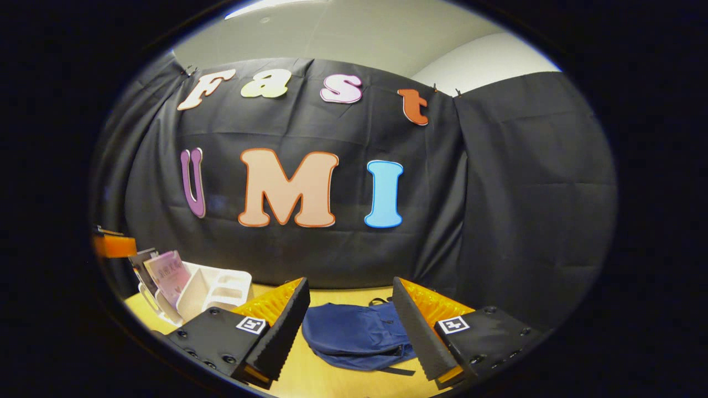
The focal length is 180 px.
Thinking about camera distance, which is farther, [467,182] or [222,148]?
[467,182]

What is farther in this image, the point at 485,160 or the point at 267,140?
the point at 485,160

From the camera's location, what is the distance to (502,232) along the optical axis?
2.123 ft

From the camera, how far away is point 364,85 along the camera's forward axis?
684mm

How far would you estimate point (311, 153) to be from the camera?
59.4 centimetres

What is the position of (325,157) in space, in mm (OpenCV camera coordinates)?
(-105, -183, 608)

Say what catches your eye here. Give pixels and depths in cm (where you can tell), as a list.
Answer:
- schoolbag (354, 334): 37.5 cm
- pink book (168, 272)

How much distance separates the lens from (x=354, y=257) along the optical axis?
0.685 m

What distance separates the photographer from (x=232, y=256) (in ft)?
1.759

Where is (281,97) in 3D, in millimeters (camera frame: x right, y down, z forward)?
(-301, -495, 559)

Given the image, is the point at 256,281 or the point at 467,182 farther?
the point at 467,182

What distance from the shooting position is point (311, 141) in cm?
59.8

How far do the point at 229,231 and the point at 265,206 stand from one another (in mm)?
188

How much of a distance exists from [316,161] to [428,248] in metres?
0.663

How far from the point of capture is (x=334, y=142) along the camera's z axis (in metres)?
0.625

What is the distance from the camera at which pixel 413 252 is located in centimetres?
76.3

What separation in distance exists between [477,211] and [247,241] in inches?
42.15

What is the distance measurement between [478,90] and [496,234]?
1.016 metres
